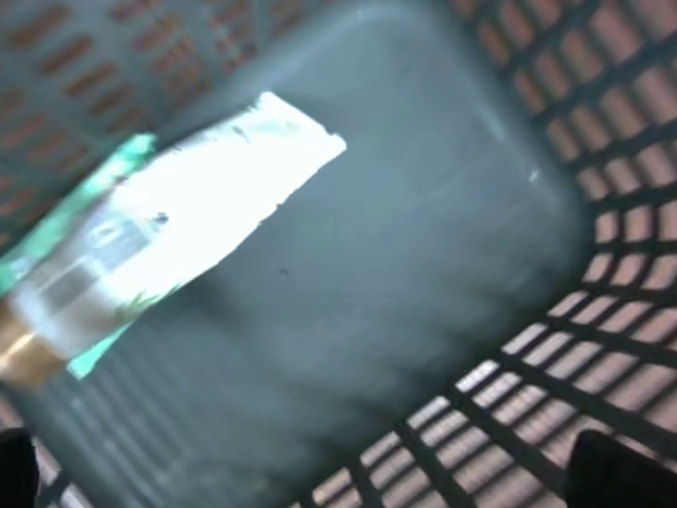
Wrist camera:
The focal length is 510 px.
**Question:** Distance from the jaw tips to the pale green packet along the approach axis (m)?
**Answer:** ~0.205 m.

**Question:** How far do I shift left or right to line up with the pale green packet (m)?
**Answer:** Left 0.139 m.

